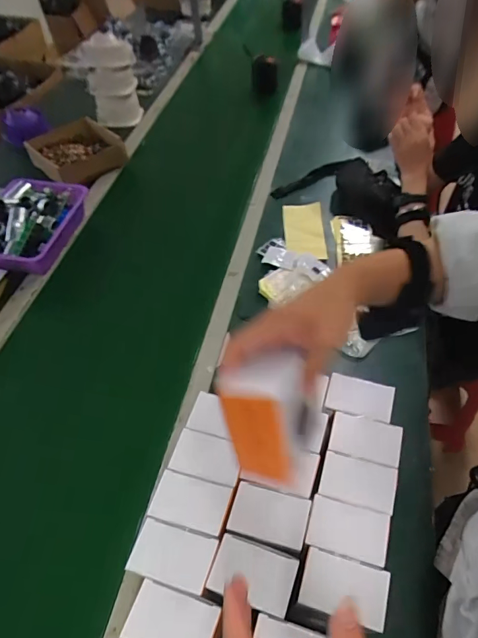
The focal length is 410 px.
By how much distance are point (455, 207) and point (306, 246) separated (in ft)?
1.277

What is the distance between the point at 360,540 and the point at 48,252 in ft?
2.880

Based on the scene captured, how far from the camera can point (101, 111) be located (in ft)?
4.650

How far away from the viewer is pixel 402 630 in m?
0.503

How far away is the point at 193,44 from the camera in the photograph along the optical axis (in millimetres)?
1876

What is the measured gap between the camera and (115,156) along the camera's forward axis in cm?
128.6

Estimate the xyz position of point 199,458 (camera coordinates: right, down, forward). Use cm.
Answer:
(-5.4, 19.7, 55.6)

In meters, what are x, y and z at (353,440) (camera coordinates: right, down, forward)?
(0.164, 0.174, 0.557)

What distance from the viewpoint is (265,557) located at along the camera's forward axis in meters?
0.467

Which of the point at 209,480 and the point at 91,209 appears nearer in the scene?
the point at 209,480

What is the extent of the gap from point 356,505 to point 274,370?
26.2 centimetres

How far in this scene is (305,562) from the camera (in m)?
0.459

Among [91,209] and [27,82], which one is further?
[27,82]

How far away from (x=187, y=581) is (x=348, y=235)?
0.825 meters

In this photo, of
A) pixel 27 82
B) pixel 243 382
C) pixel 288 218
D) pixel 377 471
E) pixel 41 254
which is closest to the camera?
pixel 243 382

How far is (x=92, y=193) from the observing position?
1.075m

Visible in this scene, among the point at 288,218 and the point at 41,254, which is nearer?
the point at 41,254

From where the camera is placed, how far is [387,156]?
46.72 inches

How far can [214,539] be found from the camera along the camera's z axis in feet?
1.579

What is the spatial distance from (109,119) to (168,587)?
142.2 centimetres

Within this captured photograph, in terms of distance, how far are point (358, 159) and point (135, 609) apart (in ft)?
3.951

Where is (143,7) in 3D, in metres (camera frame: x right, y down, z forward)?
(-0.486, -1.600, 2.323)

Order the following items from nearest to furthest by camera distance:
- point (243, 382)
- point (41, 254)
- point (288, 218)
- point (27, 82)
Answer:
1. point (243, 382)
2. point (41, 254)
3. point (288, 218)
4. point (27, 82)
